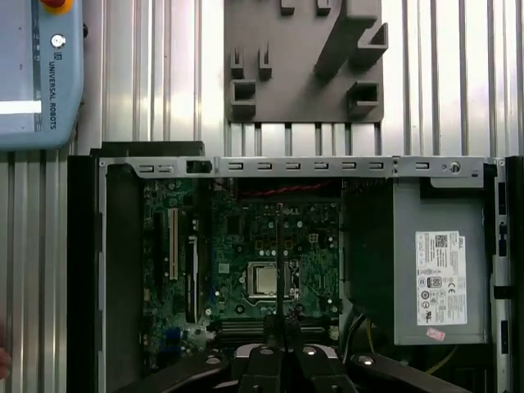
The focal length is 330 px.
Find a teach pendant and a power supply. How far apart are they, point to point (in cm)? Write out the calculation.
Teach pendant: pixel (38, 74), depth ≈ 38.1 cm
Power supply: pixel (426, 261), depth ≈ 26.8 cm
Gap across the image ≈ 45.0 cm
Depth gap = 38.1 - 26.8 = 11.3 cm
Straight-line distance = √(gap across the image² + depth gap²) = √(45.0² + 11.3²) = 46.4 cm
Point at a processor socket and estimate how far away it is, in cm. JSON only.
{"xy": [264, 278], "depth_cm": 40.0}
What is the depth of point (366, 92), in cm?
40.1
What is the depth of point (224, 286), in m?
0.40
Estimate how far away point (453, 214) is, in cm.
27.0
